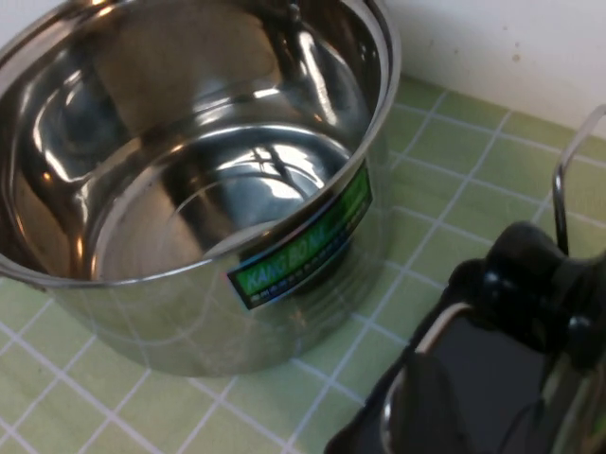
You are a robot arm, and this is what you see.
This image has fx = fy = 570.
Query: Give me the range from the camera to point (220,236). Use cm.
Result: 40 cm
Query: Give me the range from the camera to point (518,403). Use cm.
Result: 29 cm
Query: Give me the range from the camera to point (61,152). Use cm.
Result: 37 cm
